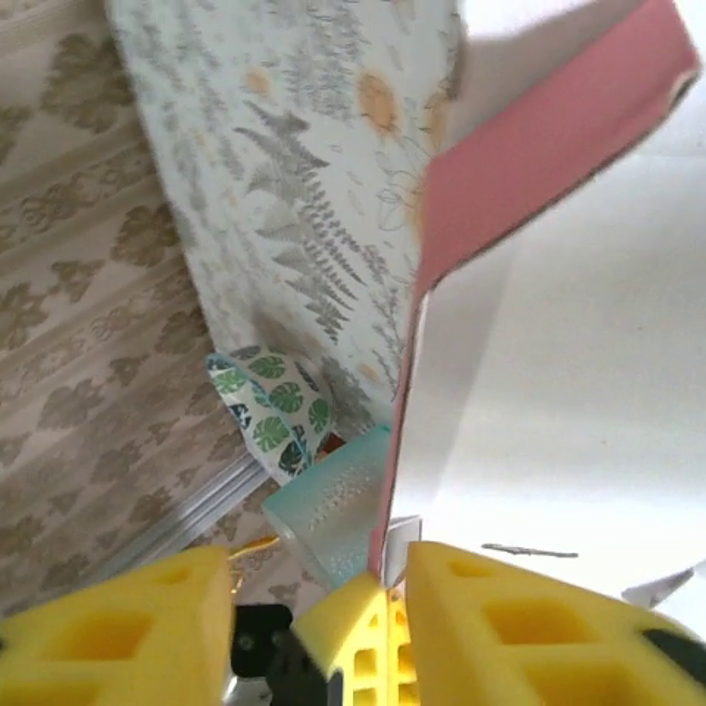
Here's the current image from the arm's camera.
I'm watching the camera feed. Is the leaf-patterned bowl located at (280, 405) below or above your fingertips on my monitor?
above

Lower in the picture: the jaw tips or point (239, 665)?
point (239, 665)

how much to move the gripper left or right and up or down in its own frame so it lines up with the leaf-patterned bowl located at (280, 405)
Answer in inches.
0.8 left, then 4.8 down

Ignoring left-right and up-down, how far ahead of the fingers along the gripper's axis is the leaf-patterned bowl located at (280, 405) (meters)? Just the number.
0.264

